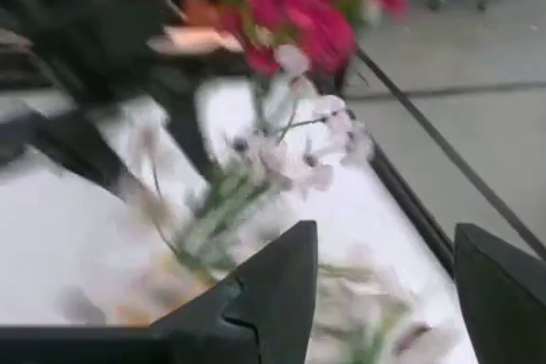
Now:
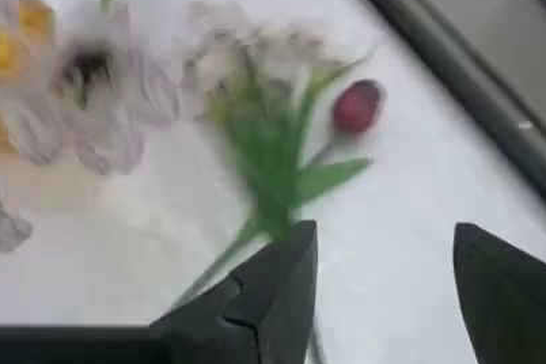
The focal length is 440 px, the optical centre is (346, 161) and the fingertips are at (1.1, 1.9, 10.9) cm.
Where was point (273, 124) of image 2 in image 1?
[352, 357]
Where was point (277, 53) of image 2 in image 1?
[357, 300]
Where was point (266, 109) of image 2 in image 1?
[348, 347]
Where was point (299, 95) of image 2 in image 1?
[371, 335]
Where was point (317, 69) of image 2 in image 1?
[384, 310]
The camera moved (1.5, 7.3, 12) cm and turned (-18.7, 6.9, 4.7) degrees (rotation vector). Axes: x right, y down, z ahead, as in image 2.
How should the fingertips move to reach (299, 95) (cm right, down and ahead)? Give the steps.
Same point in image 1: (371, 335)
Lens distortion: small
Corrected for the turn = (371, 335) rotated by (18.7, -6.9, -4.7) degrees = (325, 183)
Disparity in y = 183 − 95 = 88 px
Pixels from centre = 183 − 161 = 22 px
Depth = (focal length × move down − pixels from centre × move ahead) / disparity = (440 × 7.3 − 22 × 12) / 88 = (3212 − 264) / 88 = 2948 / 88 = 33.5 cm
Right of the camera = (x − centre x) × depth / focal length = (299 − 346) × 33.5 / 440 = -3.6 cm
Down from the camera = (y − centre y) × depth / focal length = (95 − 161) × 33.5 / 440 = -5.0 cm
From the fingertips = (right, down, depth) − fingertips = (-3.6, -5.0, 33.5) − (1.1, 1.9, 10.9) = (-4.7, -6.9, 22.6) cm
Between the fingers? no
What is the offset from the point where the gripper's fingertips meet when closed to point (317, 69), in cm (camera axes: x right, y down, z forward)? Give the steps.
Same point in image 1: (384, 310)
Lens distortion: small
Corrected for the turn = (384, 310) rotated by (18.7, -6.9, -4.7) degrees = (336, 160)
Disparity in y = 160 − 69 = 91 px
Pixels from centre = 160 − 161 = -1 px
Depth = (focal length × move down − pixels from centre × move ahead) / disparity = (440 × 7.3 − (-1) × 12) / 91 = (3212 − (-12)) / 91 = 3224 / 91 = 35.4 cm
Right of the camera = (x − centre x) × depth / focal length = (317 − 346) × 35.4 / 440 = -2.3 cm
Down from the camera = (y − centre y) × depth / focal length = (69 − 161) × 35.4 / 440 = -7.4 cm
From the fingertips = (right, down, depth) − fingertips = (-2.3, -7.4, 35.4) − (1.1, 1.9, 10.9) = (-3.4, -9.3, 24.5) cm
Between the fingers? no
